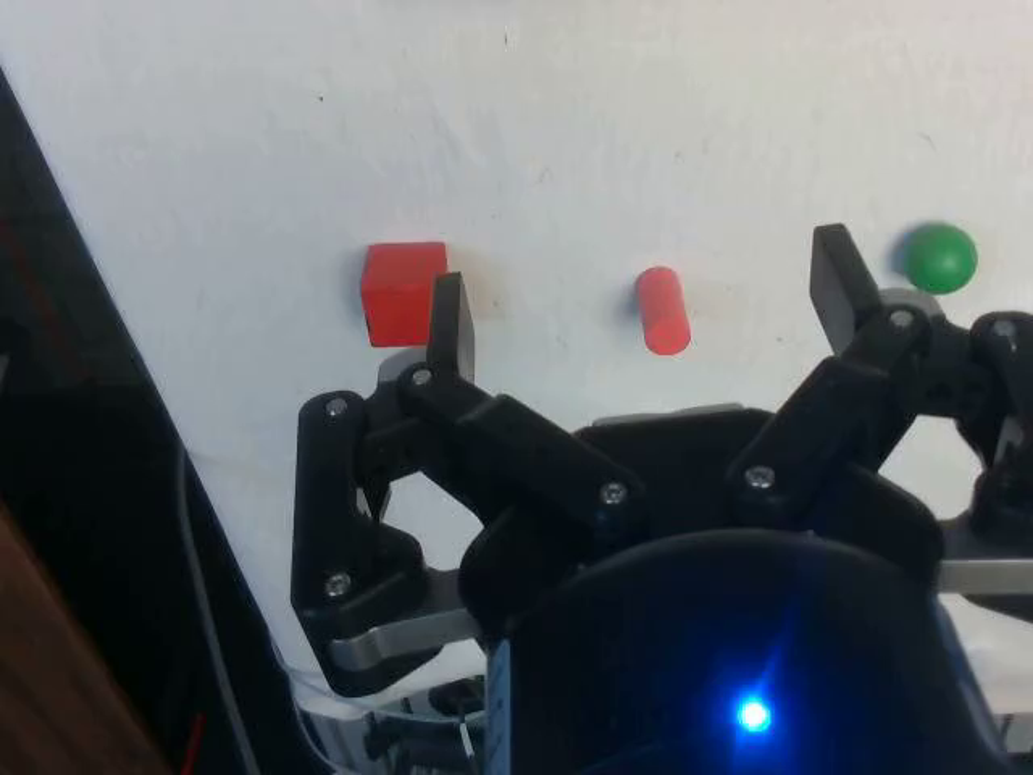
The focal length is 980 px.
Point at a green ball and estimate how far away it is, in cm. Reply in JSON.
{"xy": [938, 249], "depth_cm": 61.1}
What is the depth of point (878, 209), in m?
0.625
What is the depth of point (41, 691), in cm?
101.3
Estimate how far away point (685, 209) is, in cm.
62.5
